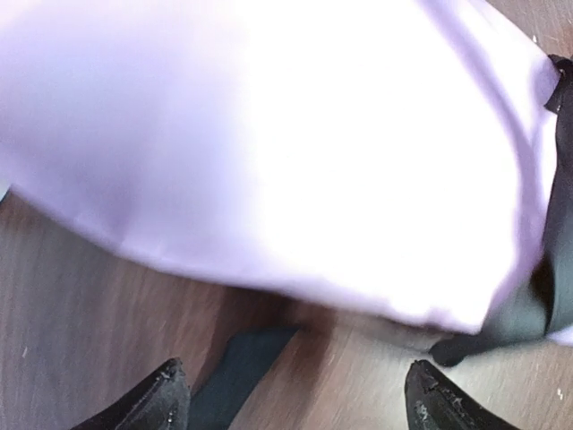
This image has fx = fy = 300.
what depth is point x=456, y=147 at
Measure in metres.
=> The camera is separated from point x=456, y=147 by 0.146 m.
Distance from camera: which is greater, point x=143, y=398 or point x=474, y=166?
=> For point x=143, y=398 versus point x=474, y=166, the deeper object is point x=474, y=166.
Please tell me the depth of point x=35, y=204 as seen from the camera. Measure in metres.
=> As far as I can tell, point x=35, y=204 is 0.147 m from the camera.
